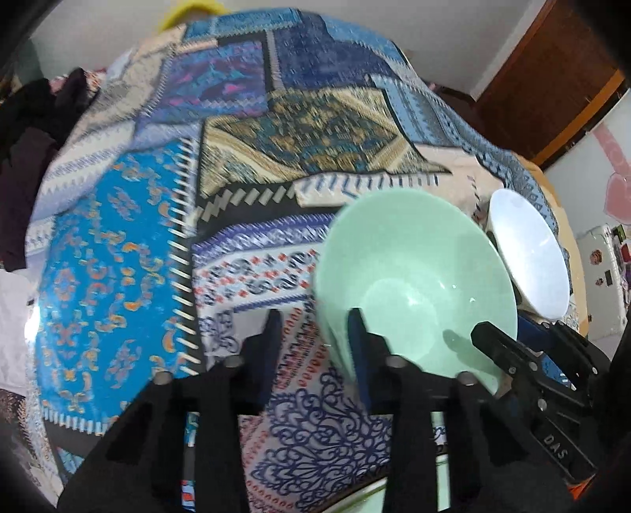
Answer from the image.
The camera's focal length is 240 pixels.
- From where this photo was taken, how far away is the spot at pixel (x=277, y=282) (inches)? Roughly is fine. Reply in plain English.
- Estimated at 6 inches.
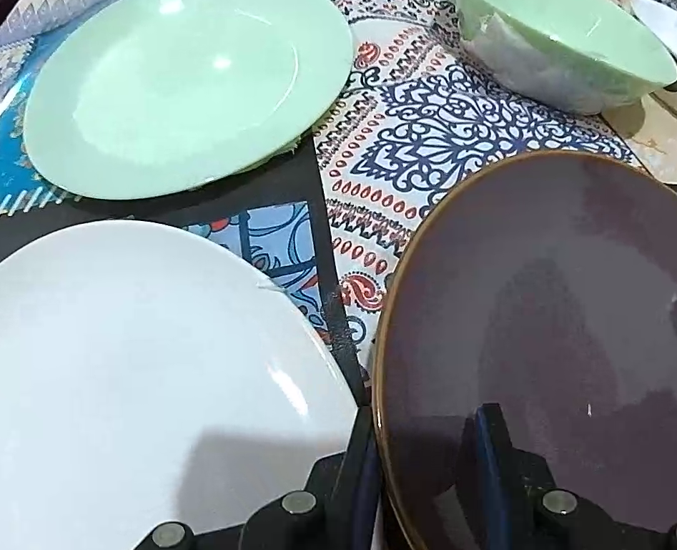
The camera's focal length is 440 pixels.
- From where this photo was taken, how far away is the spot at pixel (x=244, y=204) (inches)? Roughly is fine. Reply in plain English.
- Estimated at 7 inches.
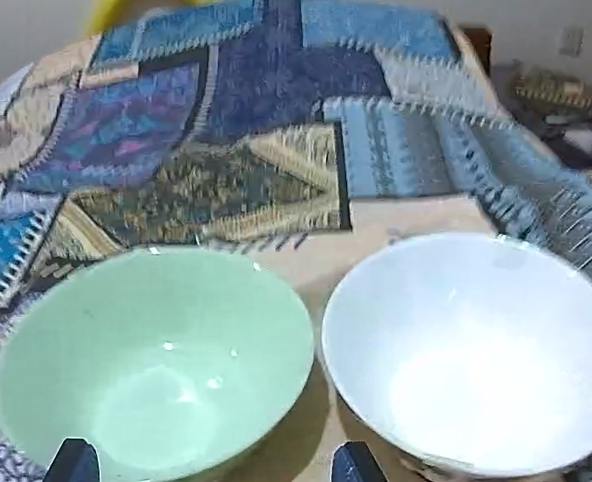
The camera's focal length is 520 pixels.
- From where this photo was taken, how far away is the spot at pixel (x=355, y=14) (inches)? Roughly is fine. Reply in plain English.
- Estimated at 26 inches.
